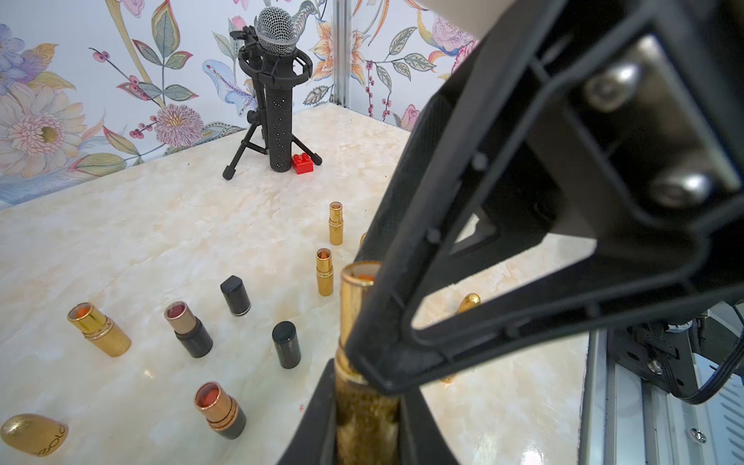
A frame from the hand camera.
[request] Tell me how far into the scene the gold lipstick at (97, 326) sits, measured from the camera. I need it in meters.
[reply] Roughly 0.222 meters
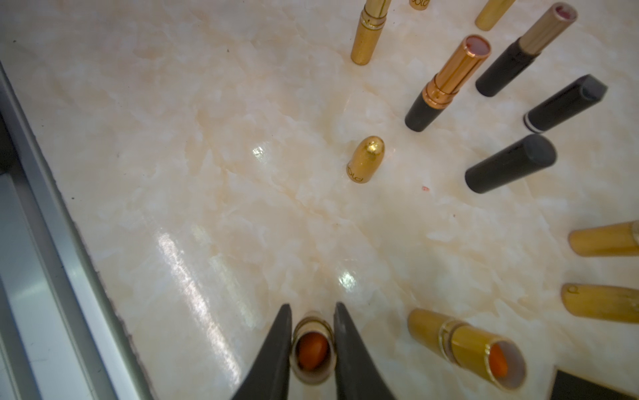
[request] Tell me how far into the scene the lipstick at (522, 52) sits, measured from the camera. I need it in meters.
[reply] Roughly 0.161 meters
